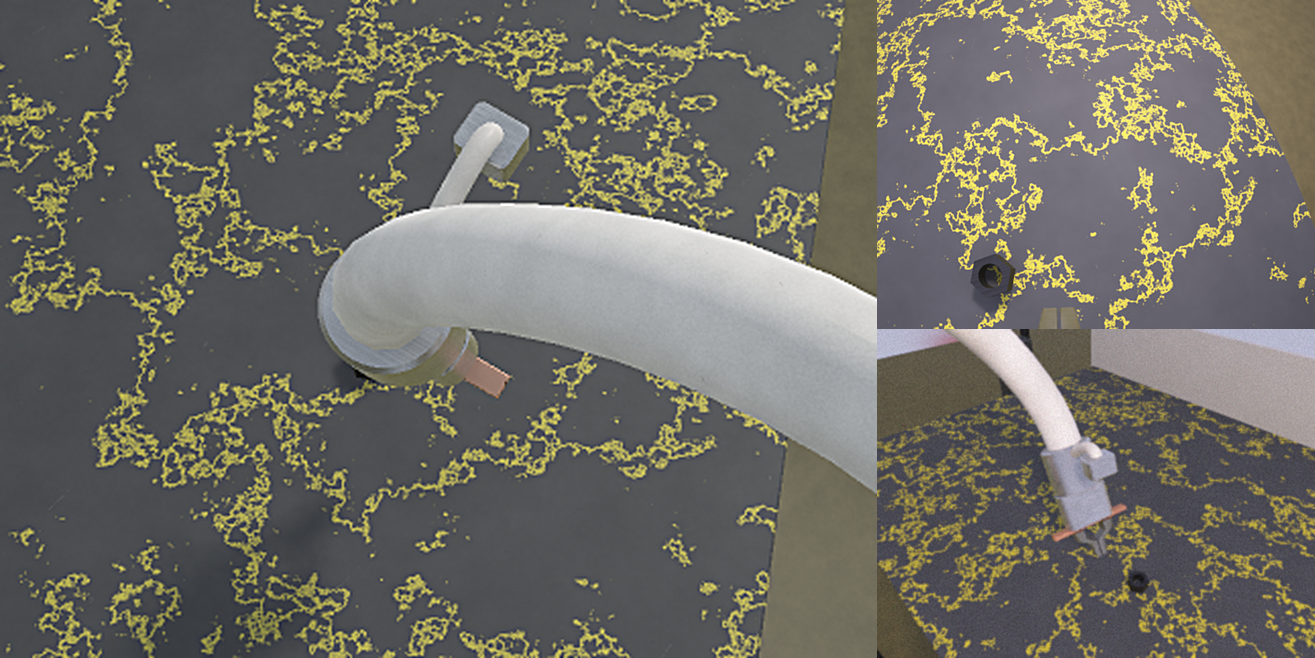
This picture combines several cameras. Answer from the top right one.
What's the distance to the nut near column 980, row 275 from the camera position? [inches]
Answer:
9.5 inches
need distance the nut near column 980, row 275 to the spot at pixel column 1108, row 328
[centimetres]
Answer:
11.4 centimetres
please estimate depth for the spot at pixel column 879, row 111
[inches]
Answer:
11.9 inches
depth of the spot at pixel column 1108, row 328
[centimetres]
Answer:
23.9 centimetres
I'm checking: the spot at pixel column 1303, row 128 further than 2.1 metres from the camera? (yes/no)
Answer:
No
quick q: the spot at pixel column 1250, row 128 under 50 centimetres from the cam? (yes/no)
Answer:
Yes
